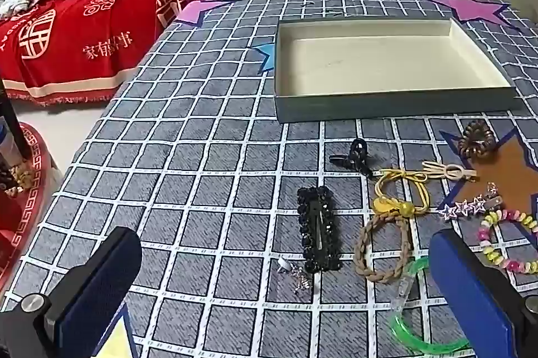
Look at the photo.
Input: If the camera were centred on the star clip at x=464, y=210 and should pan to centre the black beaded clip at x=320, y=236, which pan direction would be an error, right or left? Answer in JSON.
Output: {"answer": "right"}
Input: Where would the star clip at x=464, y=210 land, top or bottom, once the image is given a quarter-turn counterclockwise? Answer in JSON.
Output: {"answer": "top"}
